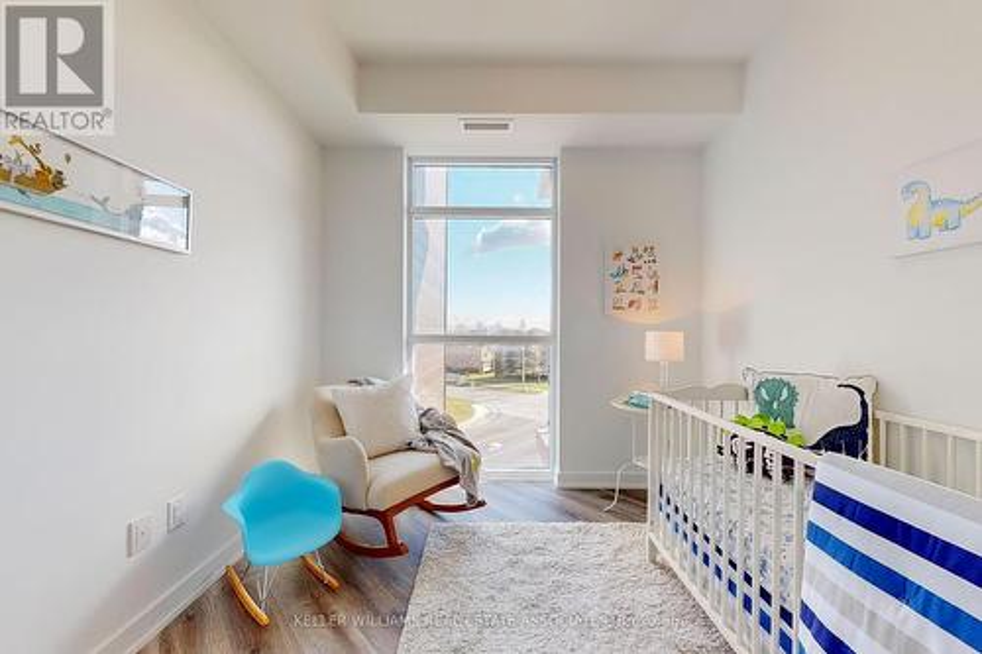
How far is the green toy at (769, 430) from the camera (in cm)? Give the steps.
Endpoints: (733, 416), (804, 442)
Actual span ≈ 30.8 cm
Span in the image = sqrt((804 - 733)^2 + (442 - 416)^2) = 76 px
Focal length ≈ 500 px
Distance from the camera = focal length * actual span / span in the image = 500 * 30.8 / 76 = 202.6 cm
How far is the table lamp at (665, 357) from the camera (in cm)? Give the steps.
Endpoints: (664, 330), (664, 389)
Actual span ≈ 34.2 cm
Span in the image = 389 - 330 = 59 px
Distance from the camera = focal length * actual span / span in the image = 500 * 34.2 / 59 = 289.8 cm
